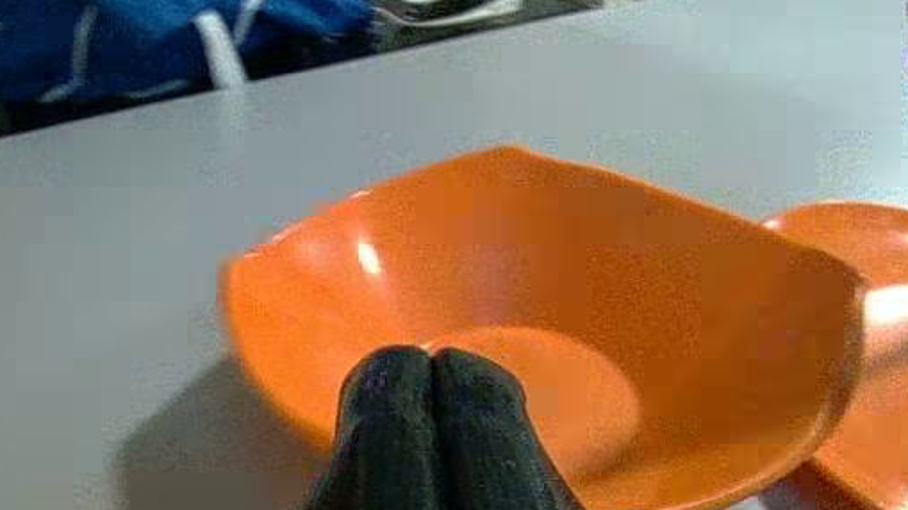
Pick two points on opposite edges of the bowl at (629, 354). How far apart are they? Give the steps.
Physical size ≈ 18.7 cm
Endpoints: (255, 249), (839, 413)
Size in the image = √((839 - 255)² + (413 - 249)²) = 607 px
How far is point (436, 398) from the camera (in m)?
0.083
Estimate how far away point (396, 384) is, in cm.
8.3
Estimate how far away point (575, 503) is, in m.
0.069
